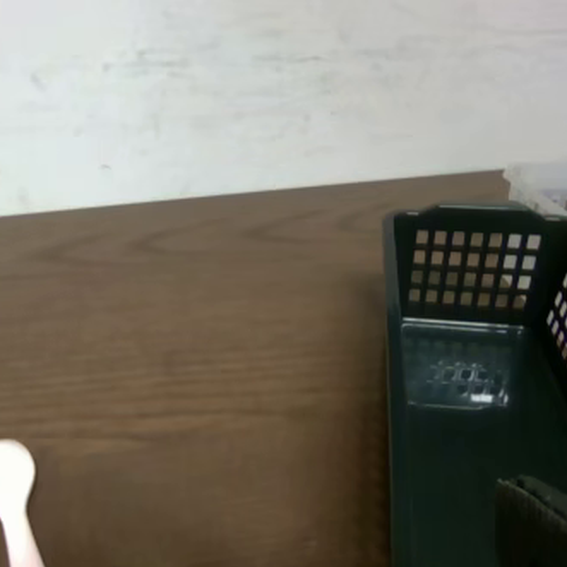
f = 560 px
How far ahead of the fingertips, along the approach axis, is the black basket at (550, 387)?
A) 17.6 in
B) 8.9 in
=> B
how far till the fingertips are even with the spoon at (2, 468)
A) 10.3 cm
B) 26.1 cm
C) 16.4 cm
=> C
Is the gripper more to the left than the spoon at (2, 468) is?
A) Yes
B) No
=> B
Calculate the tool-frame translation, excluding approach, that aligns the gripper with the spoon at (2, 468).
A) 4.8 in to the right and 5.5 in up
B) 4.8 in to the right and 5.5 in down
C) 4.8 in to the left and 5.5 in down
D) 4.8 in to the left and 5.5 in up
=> C
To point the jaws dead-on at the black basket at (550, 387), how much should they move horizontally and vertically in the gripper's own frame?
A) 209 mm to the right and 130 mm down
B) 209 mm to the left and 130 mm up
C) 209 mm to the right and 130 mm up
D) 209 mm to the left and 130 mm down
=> A
